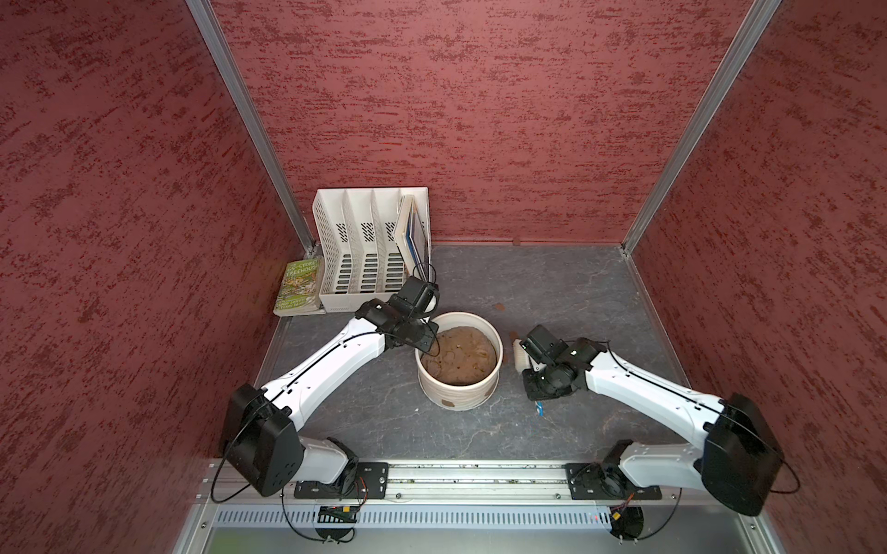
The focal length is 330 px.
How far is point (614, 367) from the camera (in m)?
0.547
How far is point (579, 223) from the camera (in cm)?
120.2
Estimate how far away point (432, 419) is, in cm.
84.3
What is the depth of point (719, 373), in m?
0.849
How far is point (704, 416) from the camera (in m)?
0.444
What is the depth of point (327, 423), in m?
0.841
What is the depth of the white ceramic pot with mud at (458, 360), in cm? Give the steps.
Endpoints: (458, 310), (458, 410)
True span ≈ 23.9 cm
Span in pixels = 410 - 310 = 100 px
Depth = focal length * true span / span in pixels = 330 * 23.9 / 100 = 78.9 cm
